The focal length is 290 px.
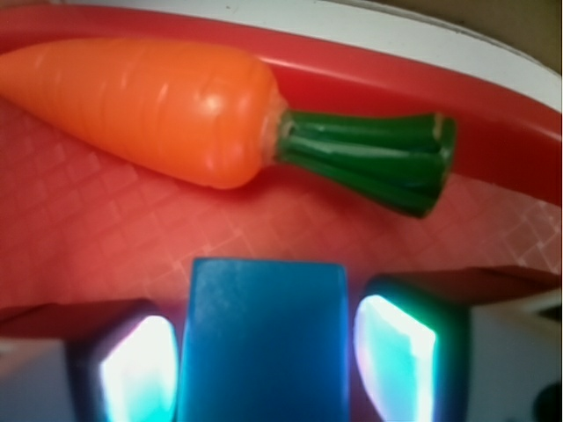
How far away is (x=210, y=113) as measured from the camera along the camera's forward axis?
0.170 ft

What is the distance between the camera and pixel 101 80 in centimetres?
5.6

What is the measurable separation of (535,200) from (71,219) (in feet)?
0.408

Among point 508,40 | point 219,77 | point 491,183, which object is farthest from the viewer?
point 508,40

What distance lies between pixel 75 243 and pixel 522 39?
16.1cm

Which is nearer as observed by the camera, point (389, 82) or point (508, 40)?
point (389, 82)

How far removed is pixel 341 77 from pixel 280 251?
0.042 m

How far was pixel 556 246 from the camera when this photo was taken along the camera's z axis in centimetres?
6.9

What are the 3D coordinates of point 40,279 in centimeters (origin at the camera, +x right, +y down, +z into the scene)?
(-5.7, 1.6, 6.9)

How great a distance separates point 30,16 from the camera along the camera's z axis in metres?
0.072

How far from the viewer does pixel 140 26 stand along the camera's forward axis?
0.222 feet

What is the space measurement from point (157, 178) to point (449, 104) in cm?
7.2

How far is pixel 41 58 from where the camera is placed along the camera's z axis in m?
0.061

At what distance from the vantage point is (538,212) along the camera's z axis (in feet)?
0.236

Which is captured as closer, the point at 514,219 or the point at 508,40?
the point at 514,219

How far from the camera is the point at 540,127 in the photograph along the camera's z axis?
2.39 inches

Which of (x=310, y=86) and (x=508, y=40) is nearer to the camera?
(x=310, y=86)

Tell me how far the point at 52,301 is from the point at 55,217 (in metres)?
0.021

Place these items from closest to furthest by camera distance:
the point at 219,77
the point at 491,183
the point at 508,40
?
the point at 219,77, the point at 491,183, the point at 508,40

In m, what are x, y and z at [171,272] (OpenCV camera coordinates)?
(-0.023, 0.014, 0.069)

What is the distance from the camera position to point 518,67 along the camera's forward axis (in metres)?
0.093

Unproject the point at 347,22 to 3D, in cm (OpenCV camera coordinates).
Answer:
(2.8, -6.6, 9.6)

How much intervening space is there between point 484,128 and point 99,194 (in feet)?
0.314
